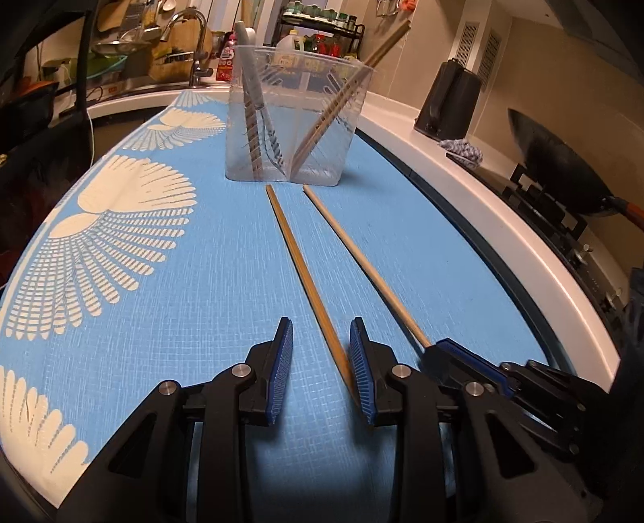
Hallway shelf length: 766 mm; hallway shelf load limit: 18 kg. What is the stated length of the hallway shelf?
The stated length of the hallway shelf is 766 mm.

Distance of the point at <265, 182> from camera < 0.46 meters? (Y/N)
Y.

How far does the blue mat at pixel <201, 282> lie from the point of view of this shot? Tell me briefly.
Somewhere near 0.151 meters.

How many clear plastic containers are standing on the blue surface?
One container

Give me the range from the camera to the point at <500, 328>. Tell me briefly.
It's roughly 0.183 meters from the lens.

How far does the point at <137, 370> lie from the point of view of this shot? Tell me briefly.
Roughly 0.097 meters.

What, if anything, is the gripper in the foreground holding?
The gripper's open jaws do not appear to be holding anything.

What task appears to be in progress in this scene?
The robot appears to be picking up chopsticks from the table, possibly to place them in the clear container.

